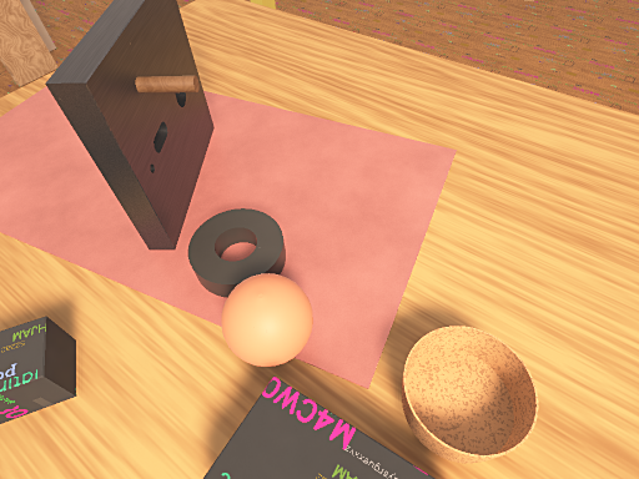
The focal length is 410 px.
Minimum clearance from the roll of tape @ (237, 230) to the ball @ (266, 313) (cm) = 1
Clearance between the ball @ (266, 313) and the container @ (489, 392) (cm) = 6
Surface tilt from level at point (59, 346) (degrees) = 90
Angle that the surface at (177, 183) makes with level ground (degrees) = 90
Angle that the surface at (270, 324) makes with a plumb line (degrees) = 54
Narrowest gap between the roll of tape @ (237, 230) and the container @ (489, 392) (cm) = 11
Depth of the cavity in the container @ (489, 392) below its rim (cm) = 3
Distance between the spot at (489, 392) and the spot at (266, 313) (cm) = 14
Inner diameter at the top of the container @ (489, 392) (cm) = 7
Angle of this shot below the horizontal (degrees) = 52
